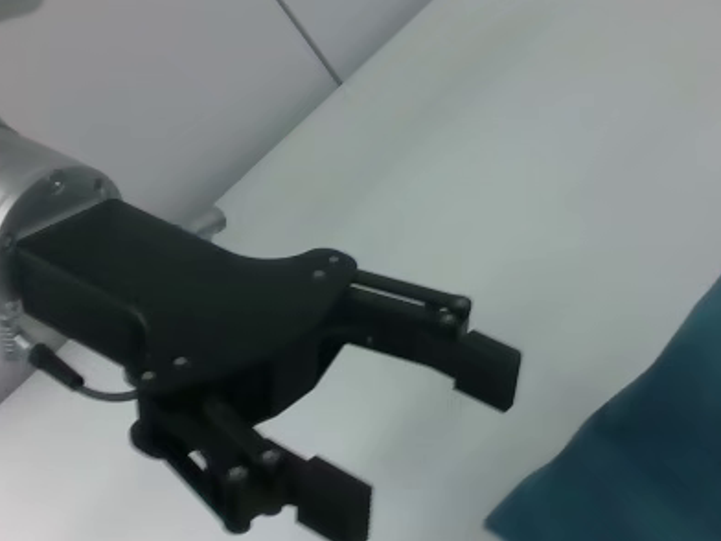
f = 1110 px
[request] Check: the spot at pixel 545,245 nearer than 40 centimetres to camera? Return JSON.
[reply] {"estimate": false}
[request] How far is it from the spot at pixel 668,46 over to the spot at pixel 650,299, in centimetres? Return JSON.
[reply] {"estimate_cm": 19}
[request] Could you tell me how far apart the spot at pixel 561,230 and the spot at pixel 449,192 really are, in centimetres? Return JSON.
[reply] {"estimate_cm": 11}
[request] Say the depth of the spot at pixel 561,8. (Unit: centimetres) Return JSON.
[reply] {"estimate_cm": 71}
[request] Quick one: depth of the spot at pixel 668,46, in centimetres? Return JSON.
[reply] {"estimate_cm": 60}
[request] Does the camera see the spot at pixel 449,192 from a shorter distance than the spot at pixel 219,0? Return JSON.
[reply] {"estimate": true}
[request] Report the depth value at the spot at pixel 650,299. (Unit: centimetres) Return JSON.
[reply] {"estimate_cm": 46}
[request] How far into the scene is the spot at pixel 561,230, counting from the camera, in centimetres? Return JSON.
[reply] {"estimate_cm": 53}
